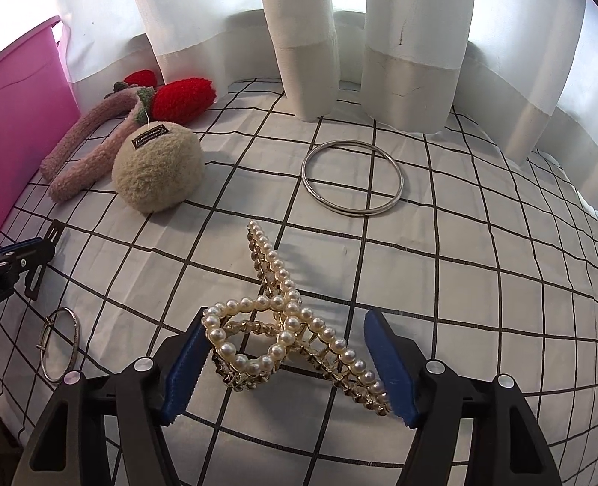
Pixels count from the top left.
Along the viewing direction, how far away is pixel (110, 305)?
4.9 inches.

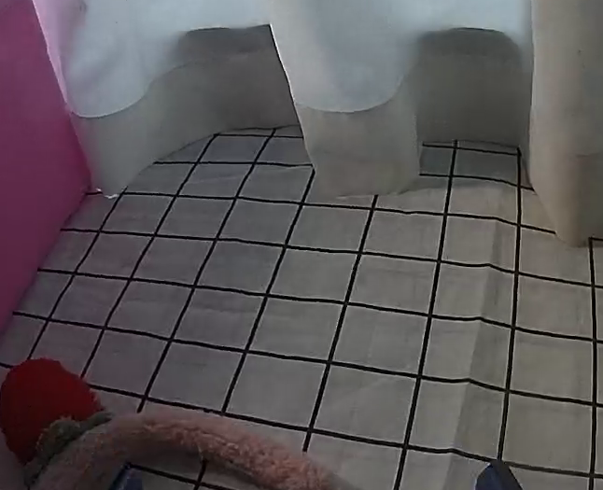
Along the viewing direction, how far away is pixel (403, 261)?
13.1 inches.

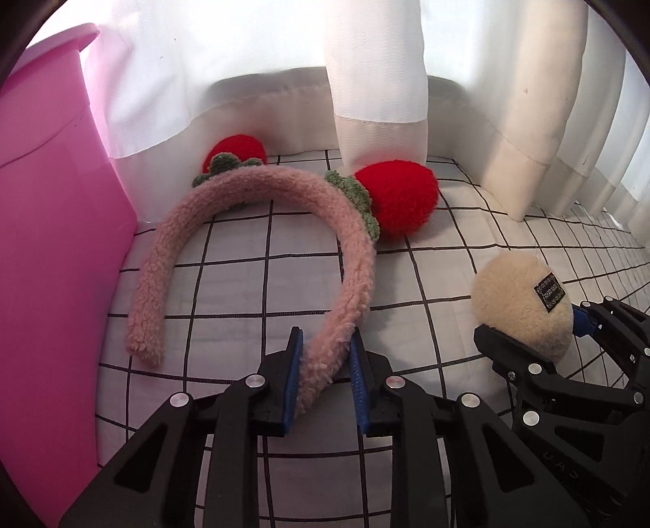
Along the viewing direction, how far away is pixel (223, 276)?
5.9 inches.

